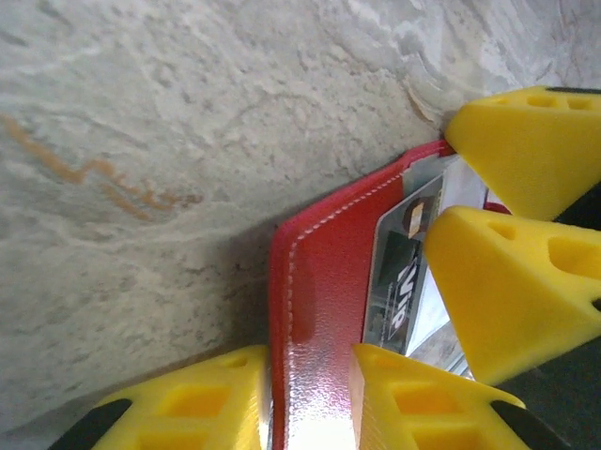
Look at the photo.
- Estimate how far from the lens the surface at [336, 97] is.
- 3.6 in
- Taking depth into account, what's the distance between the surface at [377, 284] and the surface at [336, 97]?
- 2.4 in
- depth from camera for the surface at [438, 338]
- 9.0 in
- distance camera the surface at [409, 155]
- 4.8 in
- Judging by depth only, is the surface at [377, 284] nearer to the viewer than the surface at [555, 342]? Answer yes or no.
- no
